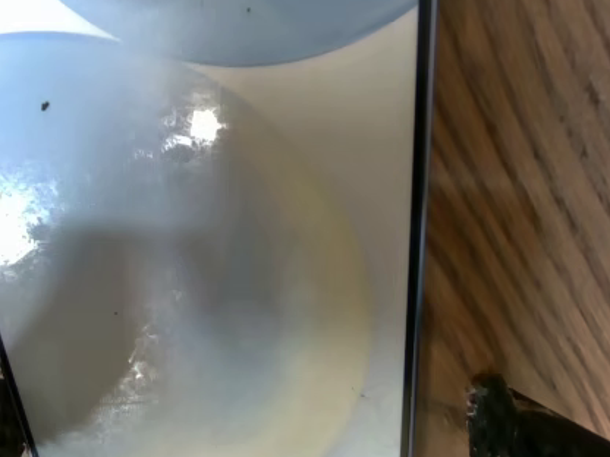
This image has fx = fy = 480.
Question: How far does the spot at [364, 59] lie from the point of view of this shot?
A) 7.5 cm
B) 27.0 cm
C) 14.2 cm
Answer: A

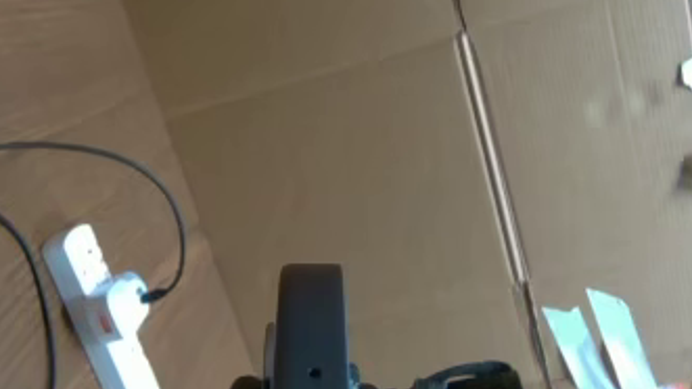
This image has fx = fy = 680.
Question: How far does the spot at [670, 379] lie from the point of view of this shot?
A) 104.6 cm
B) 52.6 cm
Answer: A

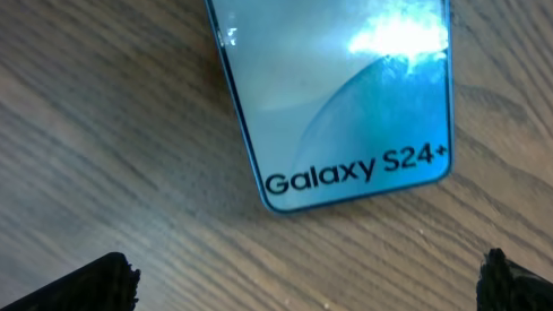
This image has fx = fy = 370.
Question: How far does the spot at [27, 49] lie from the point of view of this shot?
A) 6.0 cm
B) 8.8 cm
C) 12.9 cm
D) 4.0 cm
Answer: C

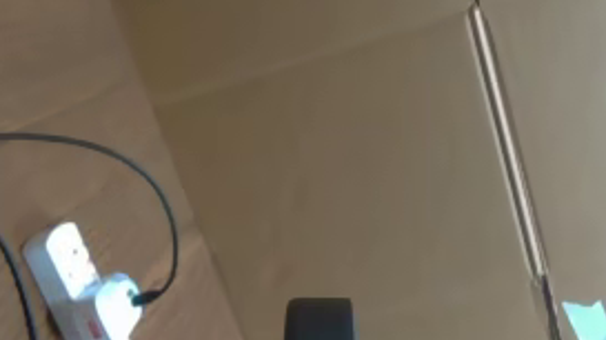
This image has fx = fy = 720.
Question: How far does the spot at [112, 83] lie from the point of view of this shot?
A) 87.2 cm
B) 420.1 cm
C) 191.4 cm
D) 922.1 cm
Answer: A

